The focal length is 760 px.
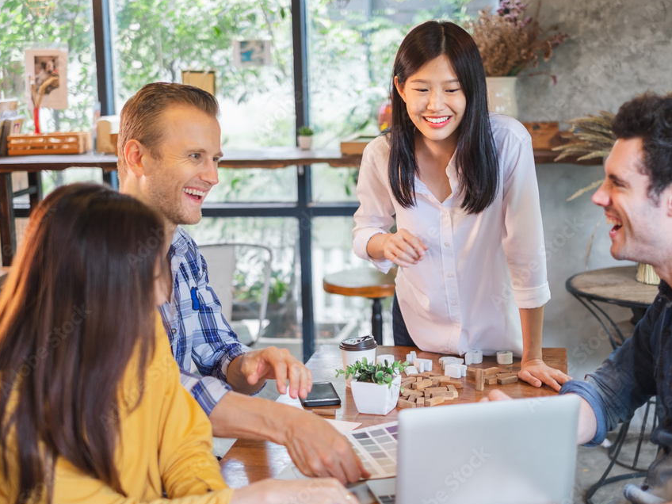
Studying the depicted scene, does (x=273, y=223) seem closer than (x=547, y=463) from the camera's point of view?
No

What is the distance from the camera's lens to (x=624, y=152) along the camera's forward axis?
4.45ft

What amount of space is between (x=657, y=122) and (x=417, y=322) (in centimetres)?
99

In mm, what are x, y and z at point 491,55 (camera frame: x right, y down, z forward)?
(680, -857, 3294)

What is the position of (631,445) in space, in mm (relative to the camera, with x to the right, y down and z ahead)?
(1338, 876, 3396)

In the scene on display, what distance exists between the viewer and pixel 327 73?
12.7ft

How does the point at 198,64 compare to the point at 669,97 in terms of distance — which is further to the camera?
the point at 198,64

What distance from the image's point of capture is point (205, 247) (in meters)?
3.44

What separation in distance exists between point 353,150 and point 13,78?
191cm

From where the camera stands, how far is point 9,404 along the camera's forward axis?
3.57ft

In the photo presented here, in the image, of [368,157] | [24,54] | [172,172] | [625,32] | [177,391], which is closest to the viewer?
[177,391]

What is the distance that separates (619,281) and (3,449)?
252 centimetres

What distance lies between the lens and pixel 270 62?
3884mm

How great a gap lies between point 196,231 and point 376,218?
2.09 metres

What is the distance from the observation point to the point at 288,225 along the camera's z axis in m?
4.02

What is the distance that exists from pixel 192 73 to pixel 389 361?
93.3 inches

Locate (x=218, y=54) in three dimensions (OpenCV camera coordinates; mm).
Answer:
(-611, -1027, 3937)

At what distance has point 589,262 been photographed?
139 inches

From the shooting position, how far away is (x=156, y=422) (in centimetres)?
133

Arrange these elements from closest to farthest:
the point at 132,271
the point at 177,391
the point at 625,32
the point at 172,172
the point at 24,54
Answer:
the point at 132,271 → the point at 177,391 → the point at 172,172 → the point at 625,32 → the point at 24,54

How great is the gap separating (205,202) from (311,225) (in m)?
0.58

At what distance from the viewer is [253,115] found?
3.97 meters

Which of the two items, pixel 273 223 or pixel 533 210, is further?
pixel 273 223
